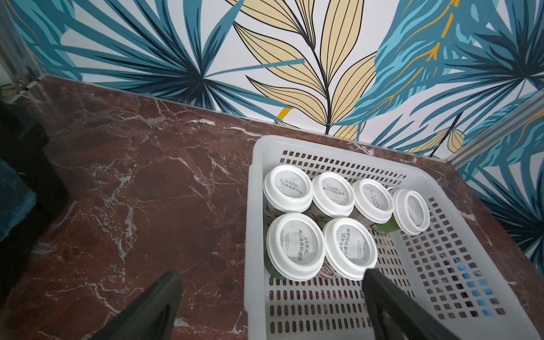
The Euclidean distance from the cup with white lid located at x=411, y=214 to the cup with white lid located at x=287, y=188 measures 223mm.
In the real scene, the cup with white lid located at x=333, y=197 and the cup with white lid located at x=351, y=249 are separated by 71mm, point to point.
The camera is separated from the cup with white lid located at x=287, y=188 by 274mm.
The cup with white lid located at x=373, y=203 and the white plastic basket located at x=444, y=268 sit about 145mm from each other.
